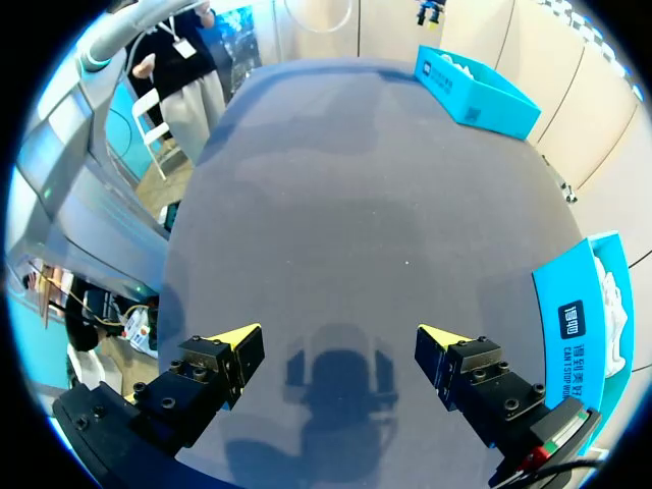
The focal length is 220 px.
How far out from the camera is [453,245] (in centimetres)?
29.0

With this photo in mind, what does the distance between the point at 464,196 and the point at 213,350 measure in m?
0.400

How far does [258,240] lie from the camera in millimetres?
298

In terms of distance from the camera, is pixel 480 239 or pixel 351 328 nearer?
pixel 351 328

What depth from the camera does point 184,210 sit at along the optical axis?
0.327 metres

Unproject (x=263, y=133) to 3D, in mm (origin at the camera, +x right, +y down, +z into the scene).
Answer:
(-171, -260, 405)

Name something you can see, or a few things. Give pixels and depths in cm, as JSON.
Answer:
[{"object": "dark tabletop", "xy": [356, 205], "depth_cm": 31.9}]

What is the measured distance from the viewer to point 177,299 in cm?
26.0

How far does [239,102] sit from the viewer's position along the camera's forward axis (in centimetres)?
49.3

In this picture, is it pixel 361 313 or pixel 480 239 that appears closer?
pixel 361 313

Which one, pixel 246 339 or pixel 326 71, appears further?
pixel 326 71

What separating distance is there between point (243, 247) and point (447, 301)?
0.978 ft

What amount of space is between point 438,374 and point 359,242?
22.5 cm

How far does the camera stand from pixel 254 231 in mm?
305

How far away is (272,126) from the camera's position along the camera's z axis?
0.415m

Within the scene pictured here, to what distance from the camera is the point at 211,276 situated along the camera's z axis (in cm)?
27.6

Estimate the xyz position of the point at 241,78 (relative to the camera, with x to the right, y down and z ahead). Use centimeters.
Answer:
(-99.6, -174.1, 147.7)

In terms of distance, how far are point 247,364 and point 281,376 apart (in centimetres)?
16.9
